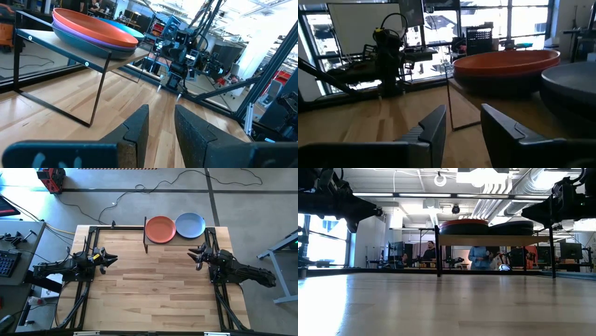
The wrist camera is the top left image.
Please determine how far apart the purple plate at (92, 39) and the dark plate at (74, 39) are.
3.5 cm

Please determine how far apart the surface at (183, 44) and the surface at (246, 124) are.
43.9 cm

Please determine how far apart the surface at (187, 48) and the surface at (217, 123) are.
33.2 cm

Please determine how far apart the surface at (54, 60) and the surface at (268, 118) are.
343.2 cm

